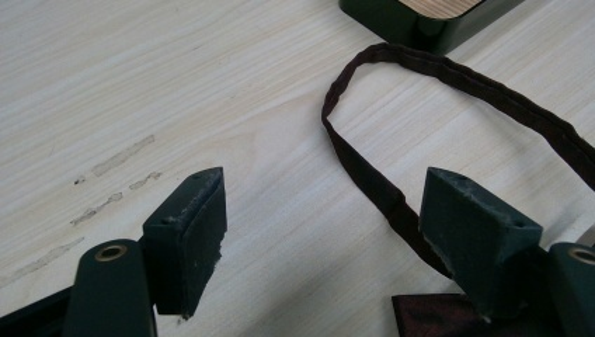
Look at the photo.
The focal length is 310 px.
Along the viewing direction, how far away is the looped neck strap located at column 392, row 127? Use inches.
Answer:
6.9
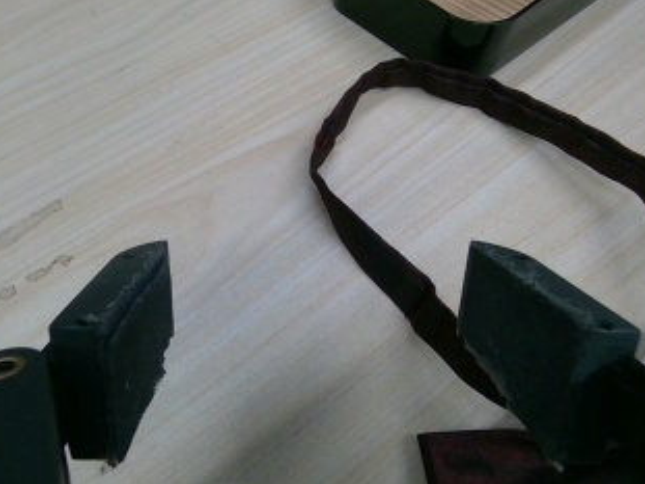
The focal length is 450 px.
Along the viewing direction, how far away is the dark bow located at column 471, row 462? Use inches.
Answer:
5.0
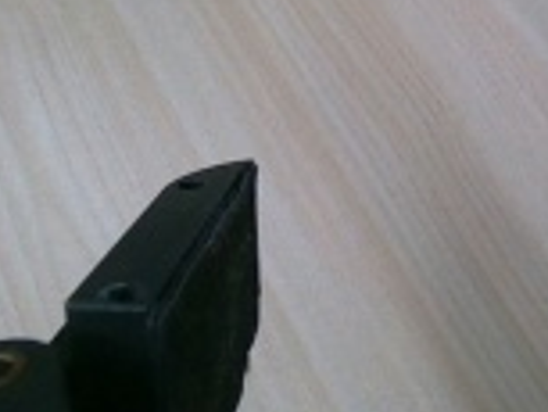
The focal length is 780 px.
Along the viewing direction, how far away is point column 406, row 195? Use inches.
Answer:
6.9
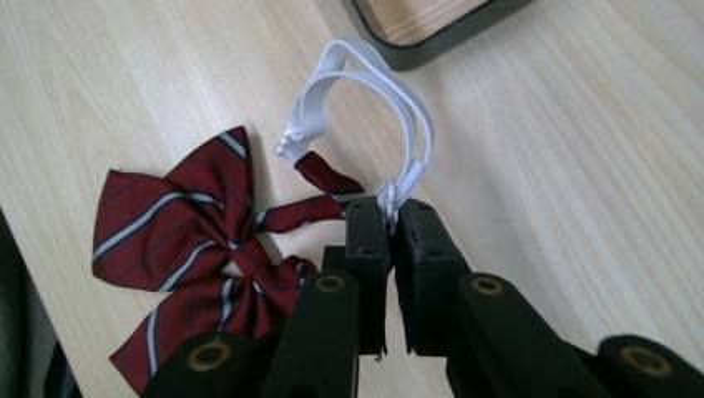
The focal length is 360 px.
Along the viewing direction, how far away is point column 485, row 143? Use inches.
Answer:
7.2
